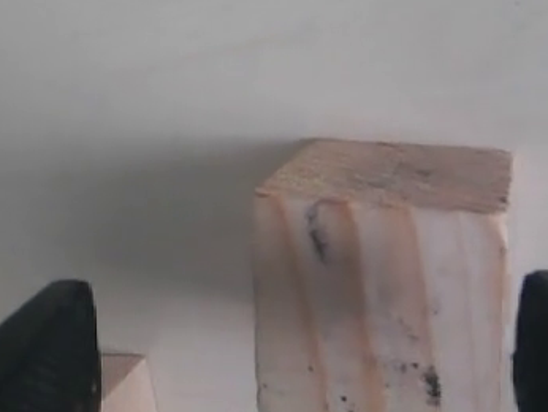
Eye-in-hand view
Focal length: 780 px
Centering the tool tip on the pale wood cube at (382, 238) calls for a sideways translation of 0.015 meters to the right.
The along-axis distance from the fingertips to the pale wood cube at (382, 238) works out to 0.030 meters.
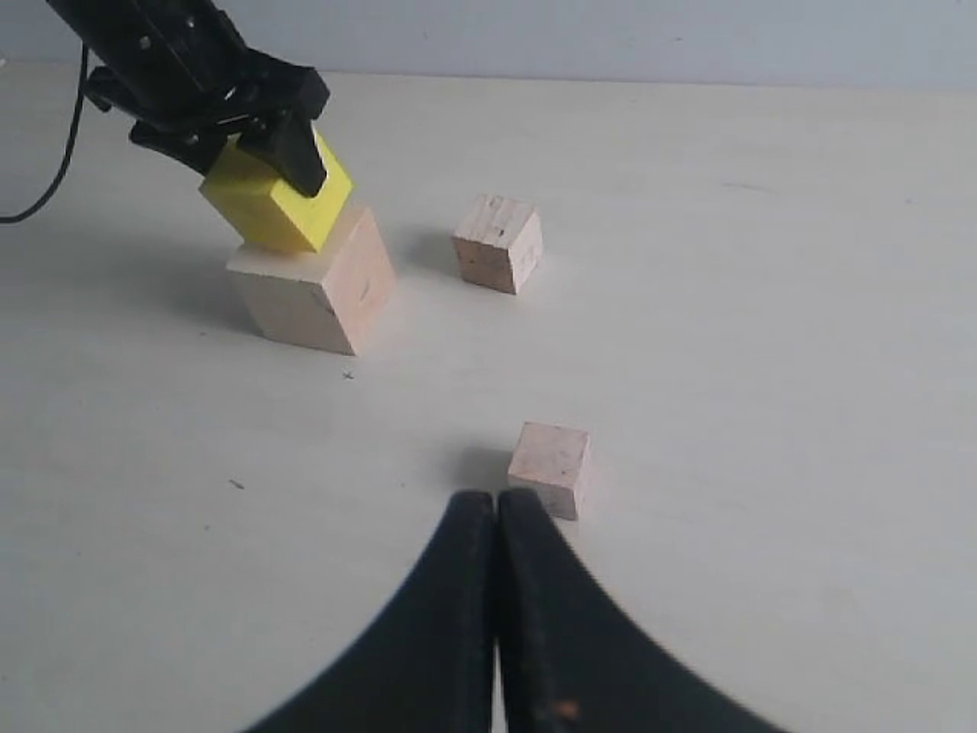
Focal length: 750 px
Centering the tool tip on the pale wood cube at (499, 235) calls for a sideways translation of 0.013 meters to the right.
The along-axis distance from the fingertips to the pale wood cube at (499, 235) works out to 0.435 meters.
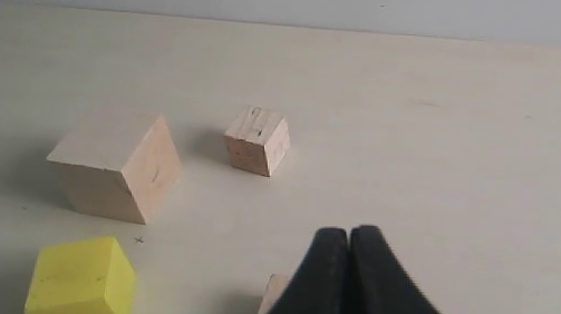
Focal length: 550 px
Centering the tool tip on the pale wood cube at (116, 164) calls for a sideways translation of 0.200 meters to the left.
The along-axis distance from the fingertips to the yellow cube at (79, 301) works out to 0.247 meters.
